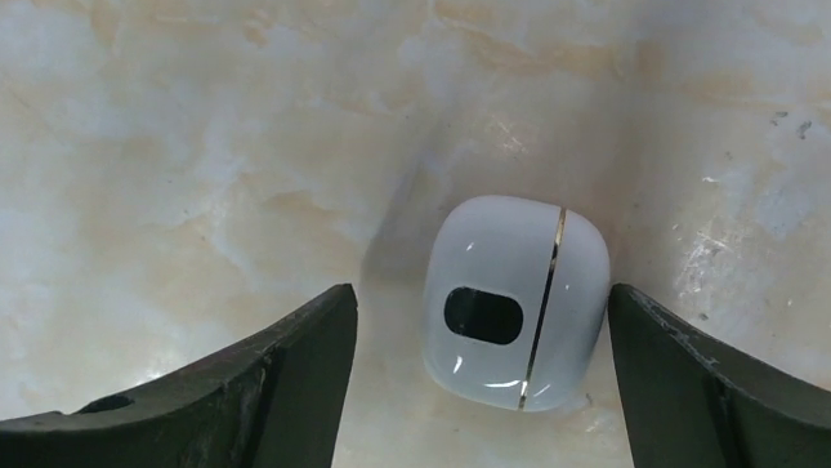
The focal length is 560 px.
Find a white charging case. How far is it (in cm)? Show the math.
Pixel: (518, 279)
Opposite edges: (490, 403), (535, 202)
Size in the image = √((535 − 490)² + (403 − 202)²) = 206 px
True size ≈ 5.1 cm
Distance = focal length × true size ÷ size in the image = 560 × 5.1 ÷ 206 = 13.9 cm
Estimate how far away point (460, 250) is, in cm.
13.2
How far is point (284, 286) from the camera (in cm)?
16.2
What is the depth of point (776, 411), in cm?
6.9
